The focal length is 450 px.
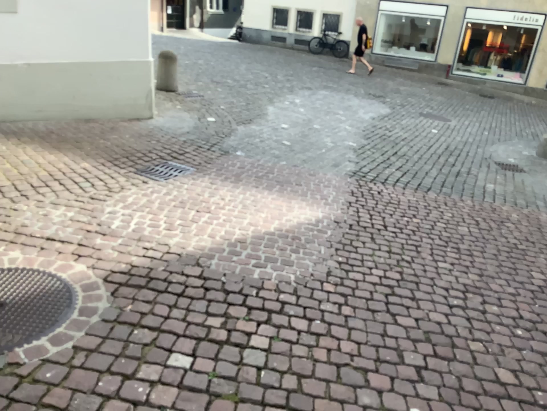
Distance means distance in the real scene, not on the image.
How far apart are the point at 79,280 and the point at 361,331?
154cm

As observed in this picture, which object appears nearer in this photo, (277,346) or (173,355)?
(173,355)

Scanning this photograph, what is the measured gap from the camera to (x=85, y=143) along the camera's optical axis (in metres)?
4.86

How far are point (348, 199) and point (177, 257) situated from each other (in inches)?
82.4

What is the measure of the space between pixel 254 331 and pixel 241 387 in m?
0.39

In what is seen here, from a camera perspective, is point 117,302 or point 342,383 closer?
point 342,383

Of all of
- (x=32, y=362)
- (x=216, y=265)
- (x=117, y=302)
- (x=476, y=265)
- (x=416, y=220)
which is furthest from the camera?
(x=416, y=220)

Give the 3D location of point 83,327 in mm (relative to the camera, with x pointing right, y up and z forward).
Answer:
(-864, -565, 2080)

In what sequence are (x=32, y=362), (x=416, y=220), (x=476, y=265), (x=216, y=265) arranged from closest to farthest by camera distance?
(x=32, y=362), (x=216, y=265), (x=476, y=265), (x=416, y=220)

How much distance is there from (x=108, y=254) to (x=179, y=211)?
846 mm

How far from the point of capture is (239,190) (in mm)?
4145

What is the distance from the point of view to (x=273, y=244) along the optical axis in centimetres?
320

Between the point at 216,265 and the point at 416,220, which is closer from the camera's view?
the point at 216,265

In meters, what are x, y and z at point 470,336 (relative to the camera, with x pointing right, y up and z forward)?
(1.10, -0.71, 2.44)

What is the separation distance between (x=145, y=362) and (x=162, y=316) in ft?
1.09

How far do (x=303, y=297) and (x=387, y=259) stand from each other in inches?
36.4

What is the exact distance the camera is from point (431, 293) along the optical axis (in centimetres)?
283

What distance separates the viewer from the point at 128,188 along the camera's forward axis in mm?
3803

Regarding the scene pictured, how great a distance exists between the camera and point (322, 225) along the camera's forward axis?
3.68m

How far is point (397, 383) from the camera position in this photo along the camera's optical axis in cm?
202

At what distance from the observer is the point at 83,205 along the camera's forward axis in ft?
11.0

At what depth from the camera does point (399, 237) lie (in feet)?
11.9

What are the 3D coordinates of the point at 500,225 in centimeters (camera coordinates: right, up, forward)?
(219, -18, 424)
